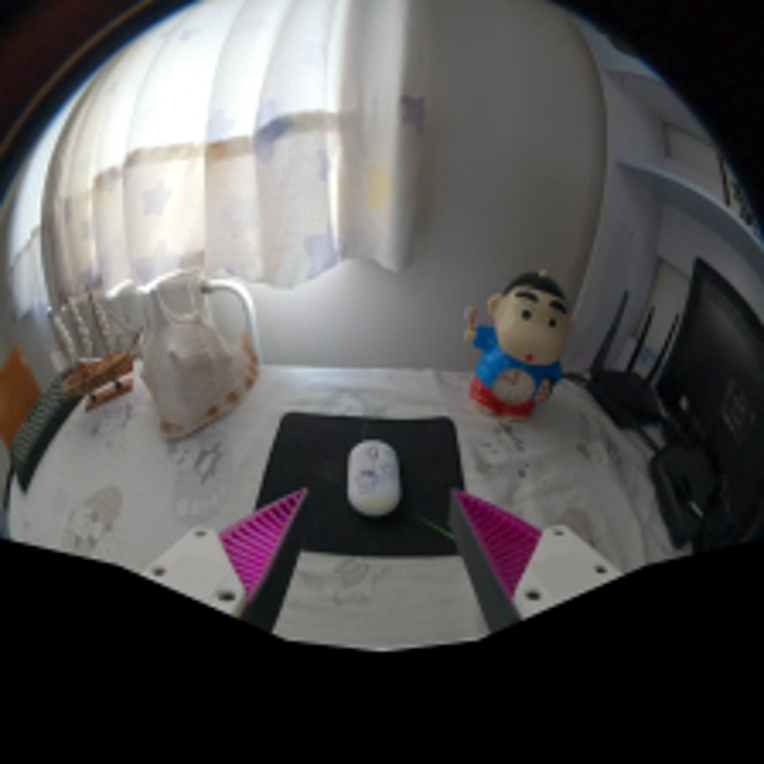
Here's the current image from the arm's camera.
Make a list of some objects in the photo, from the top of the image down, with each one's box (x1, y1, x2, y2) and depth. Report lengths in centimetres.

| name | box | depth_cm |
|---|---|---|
| cartoon boy figurine | [464, 269, 573, 420] | 39.2 |
| white pitcher | [143, 273, 259, 440] | 33.8 |
| black mouse pad | [256, 413, 464, 556] | 37.2 |
| white computer mouse | [348, 440, 402, 518] | 32.0 |

